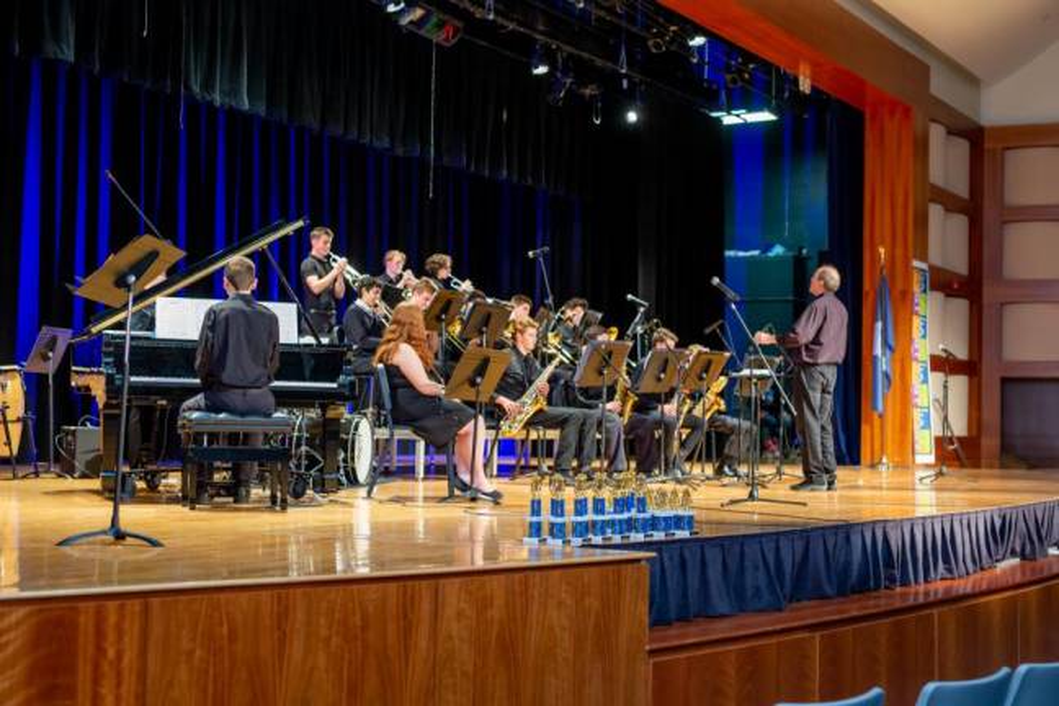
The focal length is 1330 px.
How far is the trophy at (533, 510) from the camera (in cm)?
549.6
